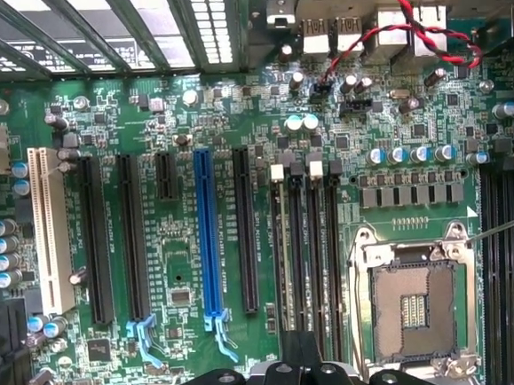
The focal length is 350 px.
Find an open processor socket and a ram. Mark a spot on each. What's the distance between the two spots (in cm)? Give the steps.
Open processor socket: pixel (418, 303), depth ≈ 20.5 cm
Ram: pixel (283, 263), depth ≈ 20.0 cm
Gap across the image ≈ 8.4 cm
Depth gap = 20.5 - 20.0 = 0.5 cm
Straight-line distance = √(gap across the image² + depth gap²) = √(8.4² + 0.5²) = 8.4 cm
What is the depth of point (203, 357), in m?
0.200
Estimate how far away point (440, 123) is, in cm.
20.2
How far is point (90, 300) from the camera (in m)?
0.188
